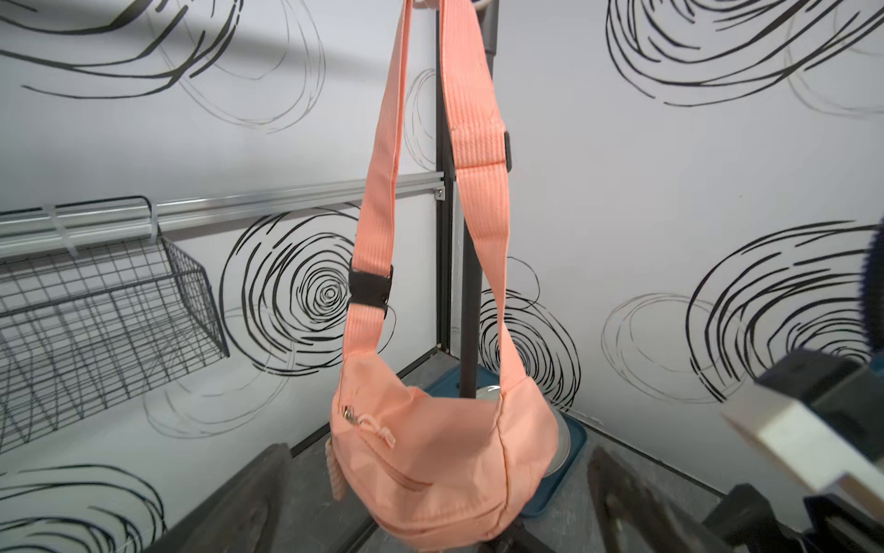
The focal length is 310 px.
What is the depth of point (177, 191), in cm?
38.1
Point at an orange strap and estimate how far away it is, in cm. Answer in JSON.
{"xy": [477, 127], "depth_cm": 21.9}
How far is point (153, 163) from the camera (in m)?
0.36
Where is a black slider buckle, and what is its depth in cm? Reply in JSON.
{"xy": [369, 286], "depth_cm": 29.0}
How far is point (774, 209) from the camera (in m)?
0.40
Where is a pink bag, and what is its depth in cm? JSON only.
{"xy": [443, 492], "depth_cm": 23.9}
